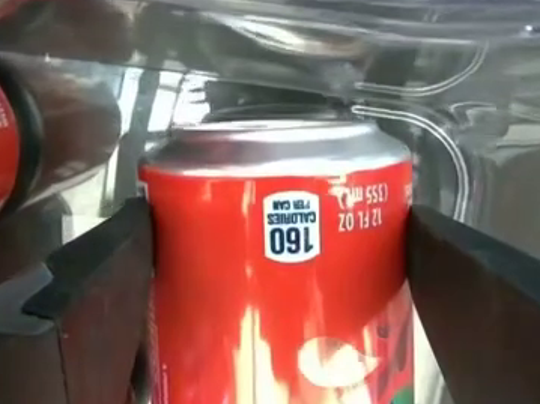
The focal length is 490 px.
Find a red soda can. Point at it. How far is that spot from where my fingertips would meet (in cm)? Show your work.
Where the fingertips would meet: at (281, 229), depth ≈ 11.0 cm
Red soda can: at (280, 332), depth ≈ 8.6 cm
Ahead = object depth - fingertip depth = 8.6 - 11.0 = -2.4 cm
Right of the fingertips ≈ -0.2 cm
Down from the fingertips ≈ 1.4 cm
Distance = √(ahead² + right² + down²) = √((-2.4)² + (-0.2)² + 1.4²) = 2.8 cm
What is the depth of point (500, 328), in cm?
7.1
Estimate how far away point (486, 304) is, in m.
0.075
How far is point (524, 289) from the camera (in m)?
0.067
